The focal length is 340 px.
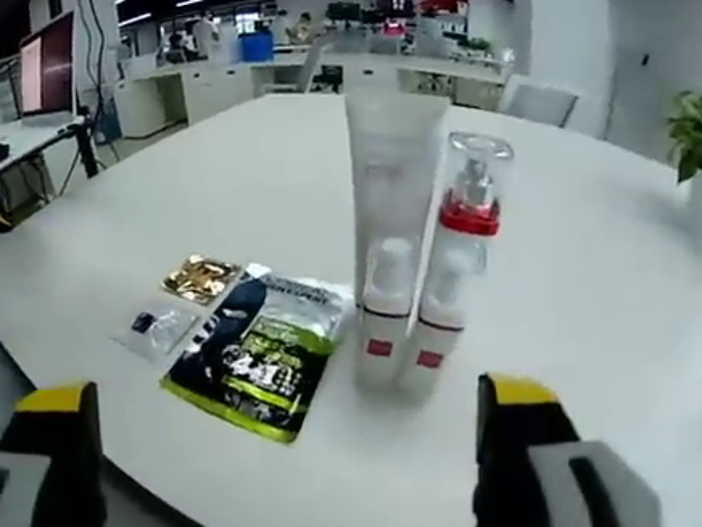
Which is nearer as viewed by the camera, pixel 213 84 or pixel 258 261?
pixel 258 261

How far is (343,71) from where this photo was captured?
215.6 centimetres

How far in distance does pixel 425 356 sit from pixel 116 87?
4.080 metres

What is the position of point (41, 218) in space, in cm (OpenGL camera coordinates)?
(-54.5, 6.9, -41.0)

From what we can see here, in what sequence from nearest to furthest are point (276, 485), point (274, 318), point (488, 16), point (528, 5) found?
point (276, 485) → point (274, 318) → point (528, 5) → point (488, 16)

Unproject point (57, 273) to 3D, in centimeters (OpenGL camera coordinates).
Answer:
(-36.4, -2.2, -30.8)

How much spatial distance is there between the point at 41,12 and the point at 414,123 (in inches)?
202.13

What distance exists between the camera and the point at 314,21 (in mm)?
4426

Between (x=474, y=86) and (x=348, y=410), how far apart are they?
14.933ft

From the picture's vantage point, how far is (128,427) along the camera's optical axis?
0.610ft

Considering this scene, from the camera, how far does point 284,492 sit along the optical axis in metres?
0.171

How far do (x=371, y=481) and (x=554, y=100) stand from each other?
1.328 meters

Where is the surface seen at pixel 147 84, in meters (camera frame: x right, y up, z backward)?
(-2.177, 1.969, -2.839)

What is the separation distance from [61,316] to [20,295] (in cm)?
10.4

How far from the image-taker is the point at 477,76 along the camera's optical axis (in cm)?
207.8

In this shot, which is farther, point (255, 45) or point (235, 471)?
point (255, 45)

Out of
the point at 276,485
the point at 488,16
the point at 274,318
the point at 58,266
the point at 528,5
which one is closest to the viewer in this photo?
the point at 276,485

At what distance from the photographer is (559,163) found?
0.642 m

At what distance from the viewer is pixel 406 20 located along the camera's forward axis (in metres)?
3.845

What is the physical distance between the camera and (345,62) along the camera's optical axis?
2131 mm

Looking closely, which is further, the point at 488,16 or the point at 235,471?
the point at 488,16

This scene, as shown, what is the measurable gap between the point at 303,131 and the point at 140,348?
61.7 centimetres

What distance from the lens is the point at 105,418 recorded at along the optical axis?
187 millimetres
